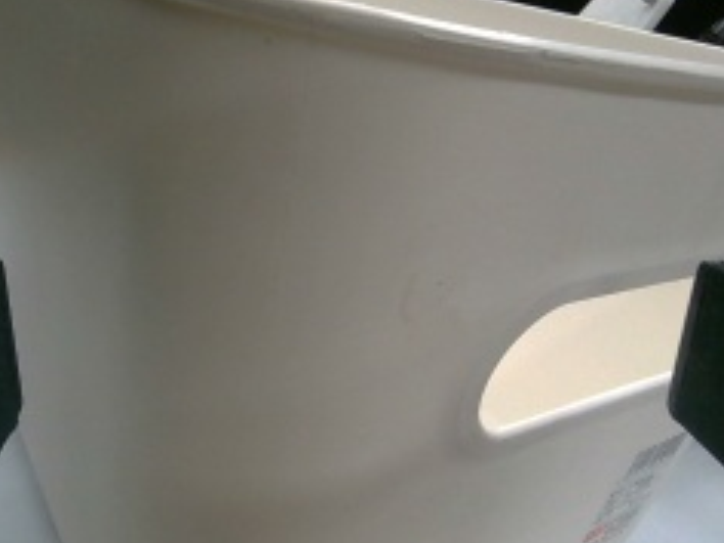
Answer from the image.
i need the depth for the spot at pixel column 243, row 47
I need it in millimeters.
Around 74 mm
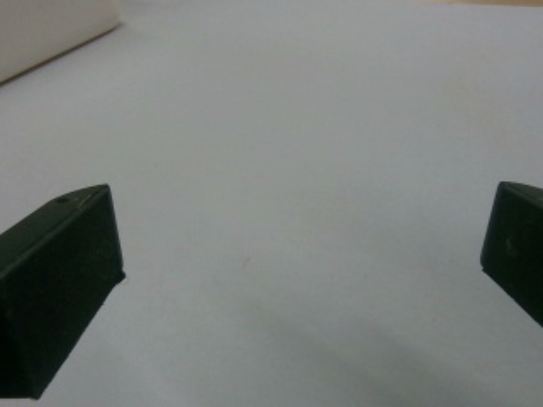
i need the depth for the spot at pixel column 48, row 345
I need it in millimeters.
Around 65 mm
